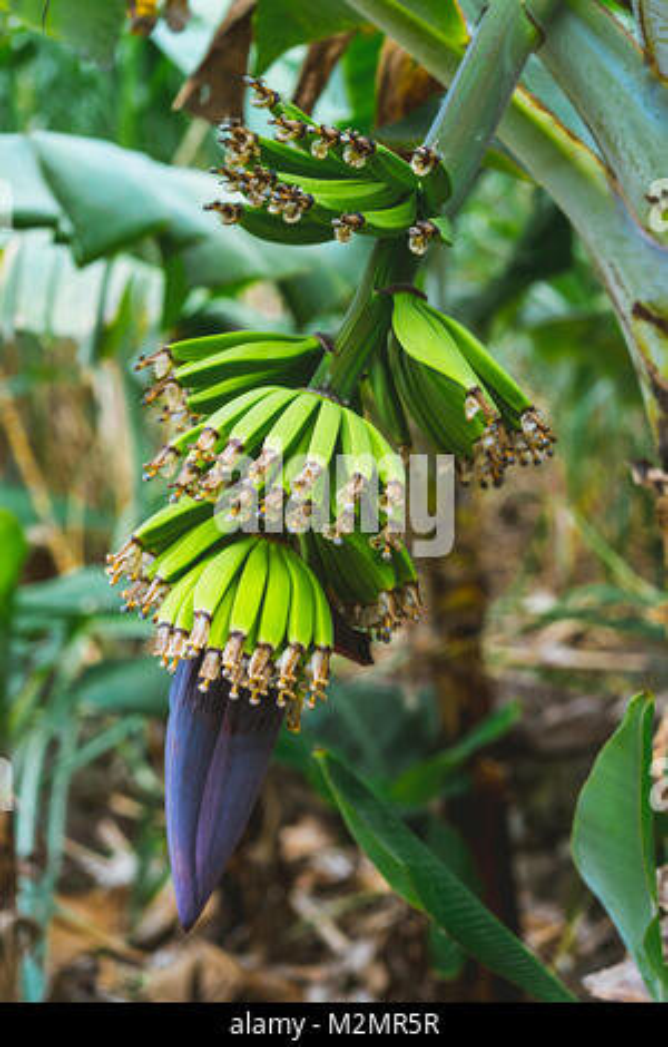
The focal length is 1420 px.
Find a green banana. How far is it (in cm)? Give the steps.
Position in the image: (246, 613)
Edge pixels: (230, 696), (261, 542)
Span in pixels = √((261 - 230)² + (696 - 542)²) = 157 px
True span ≈ 12.8 cm
Distance from the camera = focal length × true span / span in pixels = 1420 × 12.8 / 157 = 115.8 cm
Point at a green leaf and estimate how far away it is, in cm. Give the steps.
Position in the image: (435, 885)
Edge pixels: (317, 758), (571, 1001)
Span in pixels = √((571 - 317)² + (1001 - 758)²) = 352 px
True span ≈ 39.3 cm
Distance from the camera = focal length × true span / span in pixels = 1420 × 39.3 / 352 = 158.5 cm
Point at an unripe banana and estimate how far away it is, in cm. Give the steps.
Position in the image: (248, 361)
Edge pixels: (174, 377), (319, 346)
Span in pixels = √((319 - 174)² + (377 - 346)²) = 148 px
True span ≈ 13.2 cm
Distance from the camera = focal length × true span / span in pixels = 1420 × 13.2 / 148 = 126.6 cm
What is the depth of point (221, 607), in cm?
117.3
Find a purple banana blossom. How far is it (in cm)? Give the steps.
Position in the image: (210, 780)
Edge pixels: (188, 930), (223, 680)
Span in pixels = √((223 - 188)² + (930 - 680)²) = 252 px
True span ≈ 20.6 cm
Distance from the camera = focal length × true span / span in pixels = 1420 × 20.6 / 252 = 116.1 cm
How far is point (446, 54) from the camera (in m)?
1.457
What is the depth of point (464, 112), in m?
1.236
